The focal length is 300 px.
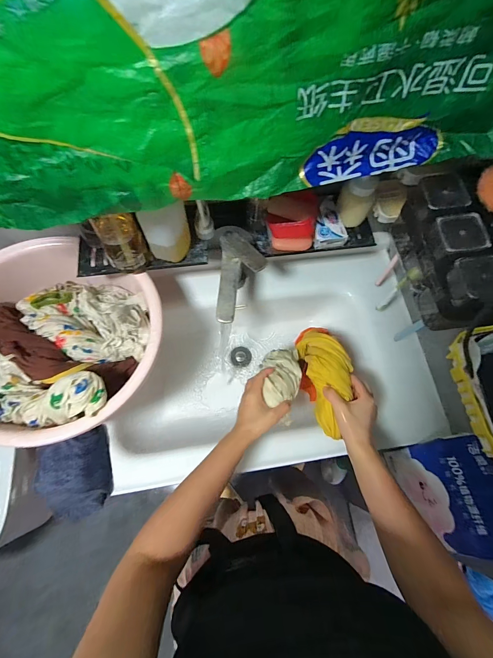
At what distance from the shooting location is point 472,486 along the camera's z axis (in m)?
0.500

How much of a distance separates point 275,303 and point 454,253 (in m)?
0.451

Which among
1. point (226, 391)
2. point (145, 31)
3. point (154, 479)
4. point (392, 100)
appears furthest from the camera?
point (226, 391)

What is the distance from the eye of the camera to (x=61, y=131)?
0.284m

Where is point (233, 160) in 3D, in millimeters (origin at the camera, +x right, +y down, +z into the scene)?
(-15, -187, 333)

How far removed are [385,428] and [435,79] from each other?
0.598m

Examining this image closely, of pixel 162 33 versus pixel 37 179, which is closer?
pixel 162 33

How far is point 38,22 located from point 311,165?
0.274 metres

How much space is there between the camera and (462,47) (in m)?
0.276

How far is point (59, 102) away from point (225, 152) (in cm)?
15.3

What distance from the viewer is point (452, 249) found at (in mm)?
406

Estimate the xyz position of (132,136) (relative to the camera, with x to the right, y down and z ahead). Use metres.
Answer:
(-0.111, -0.189, 0.294)

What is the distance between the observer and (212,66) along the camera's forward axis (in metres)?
0.247

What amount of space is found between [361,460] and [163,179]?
48.5 centimetres

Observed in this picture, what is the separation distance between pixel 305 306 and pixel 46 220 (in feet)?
1.926

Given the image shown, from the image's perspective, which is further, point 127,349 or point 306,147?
point 127,349

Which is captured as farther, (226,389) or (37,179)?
(226,389)

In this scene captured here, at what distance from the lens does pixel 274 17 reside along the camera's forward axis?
0.748ft

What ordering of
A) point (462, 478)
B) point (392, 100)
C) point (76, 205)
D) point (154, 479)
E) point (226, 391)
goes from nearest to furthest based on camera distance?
point (392, 100) → point (76, 205) → point (462, 478) → point (154, 479) → point (226, 391)

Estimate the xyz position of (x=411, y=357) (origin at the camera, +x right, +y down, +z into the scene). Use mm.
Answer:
(366, 63, 666)

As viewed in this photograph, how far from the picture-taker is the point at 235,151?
1.066 ft

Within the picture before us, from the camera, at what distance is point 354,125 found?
33.1cm

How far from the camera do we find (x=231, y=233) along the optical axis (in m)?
0.572
